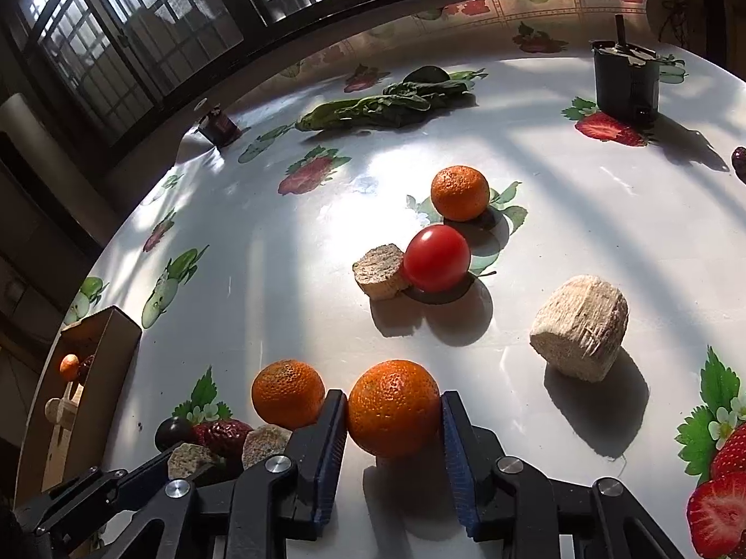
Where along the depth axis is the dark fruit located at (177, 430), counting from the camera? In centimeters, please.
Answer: 15.0 centimeters or so.
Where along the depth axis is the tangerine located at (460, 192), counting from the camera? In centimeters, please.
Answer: 16.8 centimeters or so.
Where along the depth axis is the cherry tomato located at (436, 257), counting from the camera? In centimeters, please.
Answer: 14.6 centimeters or so.
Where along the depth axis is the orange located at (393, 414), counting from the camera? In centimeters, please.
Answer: 10.5 centimeters or so.
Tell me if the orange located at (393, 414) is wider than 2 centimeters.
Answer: Yes
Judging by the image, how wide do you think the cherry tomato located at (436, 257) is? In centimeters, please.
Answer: 2.8 centimeters
